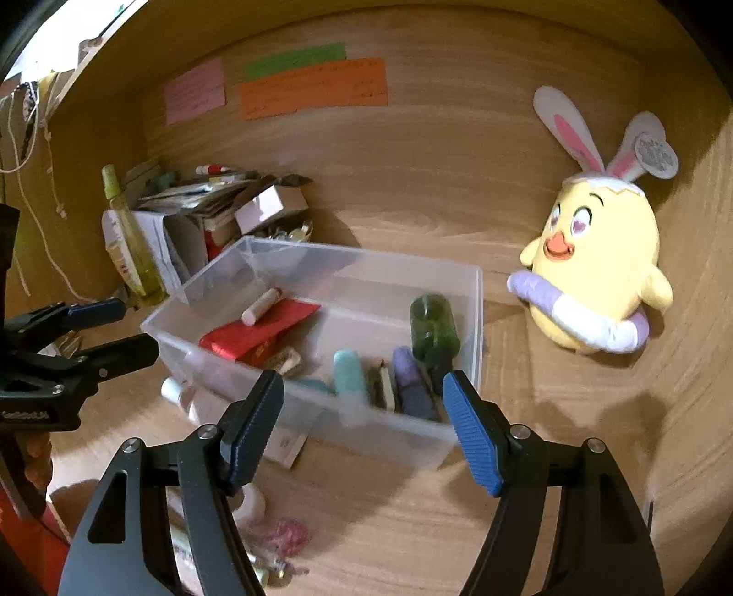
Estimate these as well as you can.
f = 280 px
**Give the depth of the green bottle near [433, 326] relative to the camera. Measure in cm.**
22.9 centimeters.

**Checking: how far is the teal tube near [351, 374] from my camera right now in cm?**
22.6 centimeters.

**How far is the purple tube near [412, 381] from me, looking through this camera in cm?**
20.6 centimeters.

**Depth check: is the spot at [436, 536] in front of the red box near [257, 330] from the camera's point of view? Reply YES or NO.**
YES.

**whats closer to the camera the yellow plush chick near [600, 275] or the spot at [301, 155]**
The yellow plush chick near [600, 275].

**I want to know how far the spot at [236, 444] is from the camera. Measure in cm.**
6.6 centimeters.

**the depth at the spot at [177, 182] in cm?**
40.3 centimeters.

